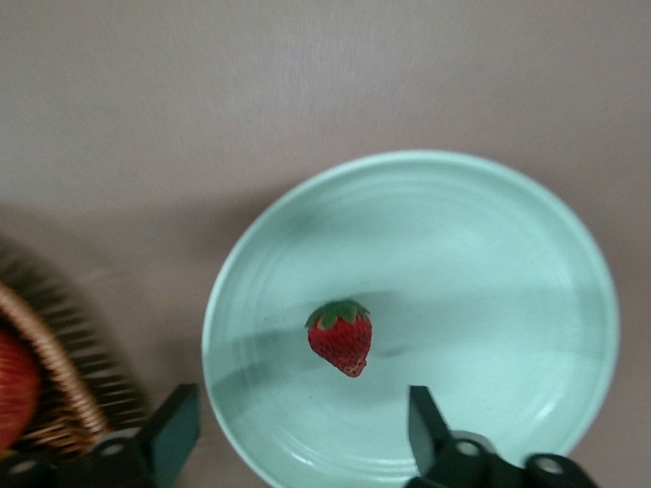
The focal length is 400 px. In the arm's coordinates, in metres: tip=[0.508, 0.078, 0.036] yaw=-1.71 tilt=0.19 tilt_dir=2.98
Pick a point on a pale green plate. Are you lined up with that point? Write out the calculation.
Pale green plate: pixel (482, 282)
Where the gripper would land: (309, 344)
Gap right in the picture ≈ 0.088 m
Gap up in the picture ≈ 0.032 m
Picture right, in the arm's axes = (cos(yaw), sin(yaw)) = (cos(-1.71), sin(-1.71)) = (-0.139, -0.990)
Picture up, in the arm's axes = (-sin(yaw), cos(yaw)) = (0.990, -0.139)
Move = gap right × picture right + gap up × picture up = 0.088 × (-0.139, -0.990) + 0.032 × (0.990, -0.139) = (0.019, -0.092) m
Goal = tip + move = (0.508, 0.078) + (0.019, -0.092) = (0.527, -0.014) m
Length of the move = √(0.019² + (-0.092)²) = 0.094 m
Lined up (within 0.02 m)? 0.094 ≥ 0.02, so no
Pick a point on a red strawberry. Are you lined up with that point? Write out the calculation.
Red strawberry: pixel (338, 327)
Where the gripper would land: (309, 344)
Gap right in the picture ≈ 0.015 m
Gap up in the picture ≈ 0.018 m
Picture right, in the arm's axes = (cos(yaw), sin(yaw)) = (cos(-1.71), sin(-1.71)) = (-0.139, -0.990)
Picture up, in the arm's axes = (-sin(yaw), cos(yaw)) = (0.990, -0.139)
Move = gap right × picture right + gap up × picture up = 0.015 × (-0.139, -0.990) + 0.018 × (0.990, -0.139) = (0.016, -0.017) m
Goal = tip + move = (0.508, 0.078) + (0.016, -0.017) = (0.524, 0.061) m
Length of the move = √(0.016² + (-0.017)²) = 0.023 m
Lined up (within 0.02 m)? 0.023 ≥ 0.02, so no
